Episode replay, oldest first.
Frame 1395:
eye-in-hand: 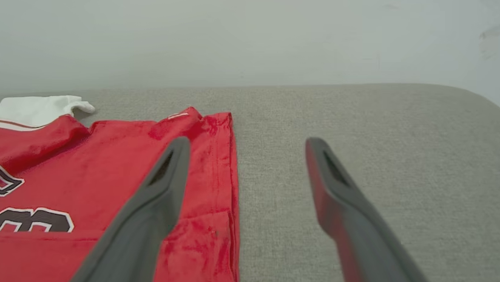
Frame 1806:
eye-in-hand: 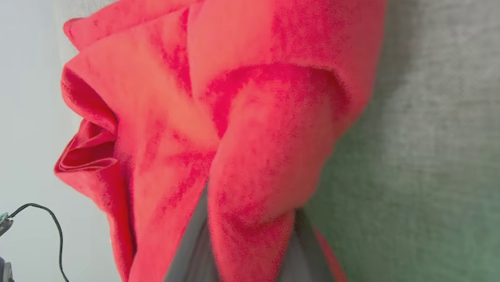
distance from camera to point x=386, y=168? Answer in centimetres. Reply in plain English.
The camera is 9.1 centimetres from point x=386, y=168.

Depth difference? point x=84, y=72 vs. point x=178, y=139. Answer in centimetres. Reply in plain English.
Just about 2.9 centimetres.

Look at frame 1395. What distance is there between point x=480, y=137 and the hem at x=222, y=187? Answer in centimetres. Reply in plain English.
Somewhere around 29.7 centimetres.

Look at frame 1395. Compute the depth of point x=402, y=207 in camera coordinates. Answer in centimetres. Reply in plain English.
Somewhere near 25.6 centimetres.

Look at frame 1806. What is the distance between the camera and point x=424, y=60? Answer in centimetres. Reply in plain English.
Maybe 7.6 centimetres.

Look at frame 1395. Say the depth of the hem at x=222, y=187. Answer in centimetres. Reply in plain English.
26.8 centimetres from the camera.

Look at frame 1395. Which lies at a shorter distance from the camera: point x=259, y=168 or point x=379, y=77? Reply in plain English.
point x=259, y=168

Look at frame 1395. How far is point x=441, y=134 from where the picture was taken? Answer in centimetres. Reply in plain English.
It's roughly 33.8 centimetres from the lens.

